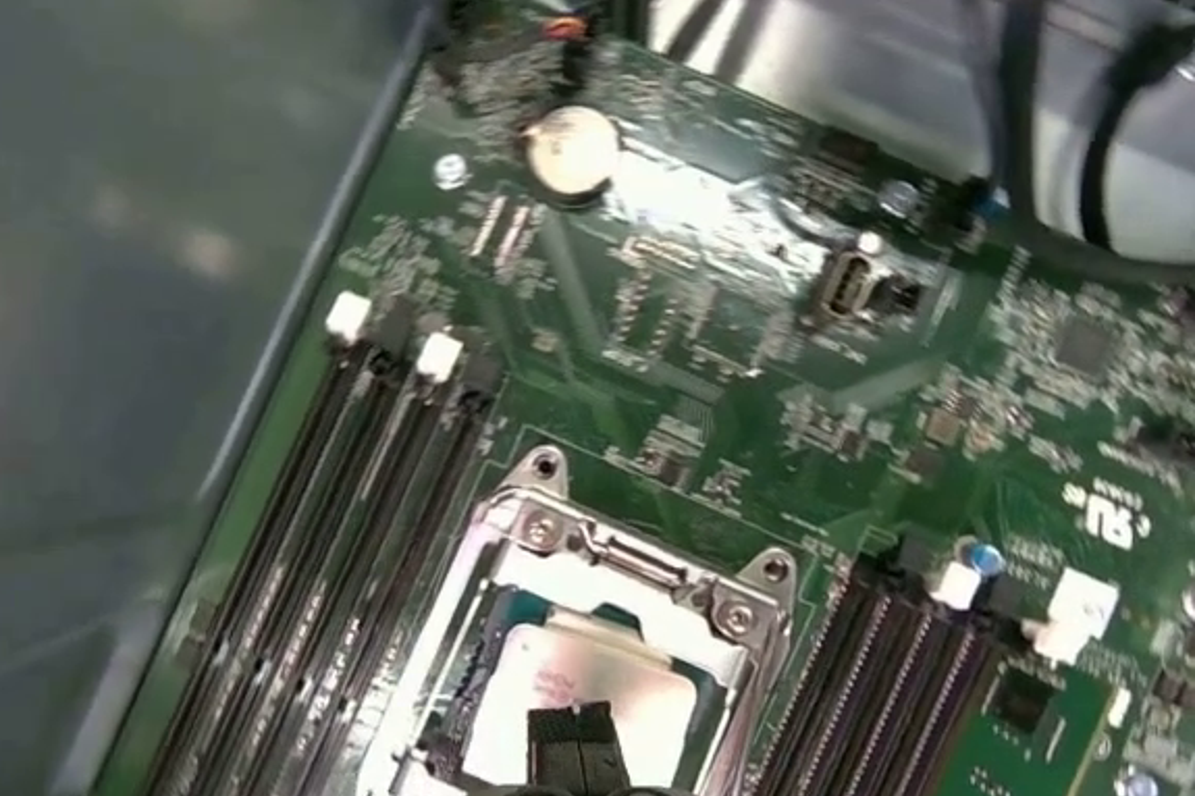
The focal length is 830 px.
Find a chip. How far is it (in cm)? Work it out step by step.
Location: (1021, 699)
Edge pixels: (1009, 724), (1032, 677)
Size in the image = √((1032 - 1009)² + (724 - 677)²) = 52 px
Physical size ≈ 1.0 cm
Distance from the camera = focal length · physical size / size in the image = 830 · 1.0 / 52 = 16.0 cm
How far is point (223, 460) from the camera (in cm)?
17.8
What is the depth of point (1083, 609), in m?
0.182
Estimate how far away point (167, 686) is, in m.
0.183
